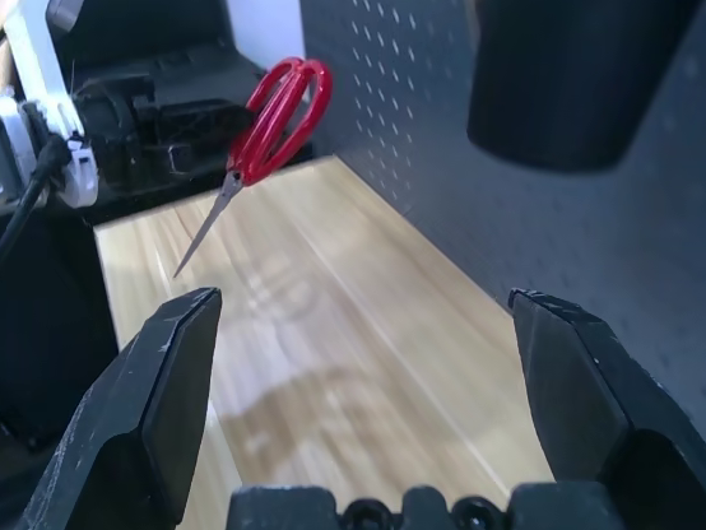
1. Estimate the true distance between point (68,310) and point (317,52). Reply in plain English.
Point (68,310) and point (317,52) sit about 23.4 in from each other.
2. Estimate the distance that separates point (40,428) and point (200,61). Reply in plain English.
Going straight from point (40,428) to point (200,61) covers 35.3 in.
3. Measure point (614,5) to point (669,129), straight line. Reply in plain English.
The vector from point (614,5) to point (669,129) has a length of 4.7 in.
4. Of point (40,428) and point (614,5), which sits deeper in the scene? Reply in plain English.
Of the pair point (40,428) and point (614,5), the one farther out is point (40,428).
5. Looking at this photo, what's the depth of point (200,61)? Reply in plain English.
Looking through the camera, point (200,61) is about 48.4 in away.
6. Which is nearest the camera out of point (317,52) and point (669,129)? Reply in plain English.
Of point (317,52) and point (669,129), the shallower in depth is point (669,129).
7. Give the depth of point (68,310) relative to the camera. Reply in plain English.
The range from the camera to point (68,310) is 32.3 in.
